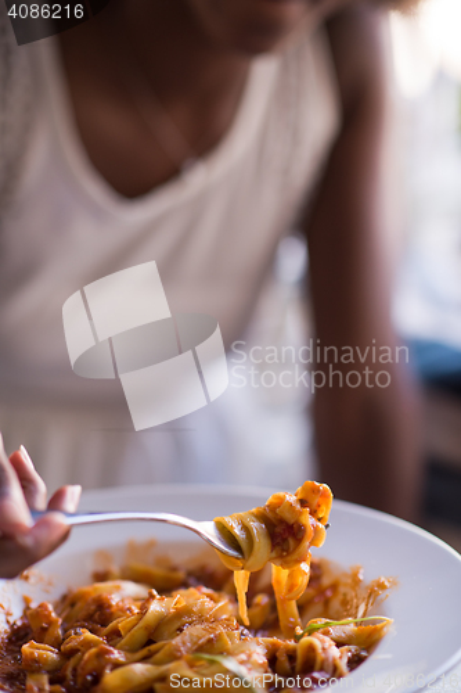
range to the metal fork at pixel 159,517:
54.1 centimetres
z offset the spot at 231,10 from the spot at 15,589:
13.0 centimetres
depth at the pasta on fork at pixel 278,545:
56.4 centimetres
camera-nearest of the spot at 50,534 and the spot at 291,570:
The spot at 50,534
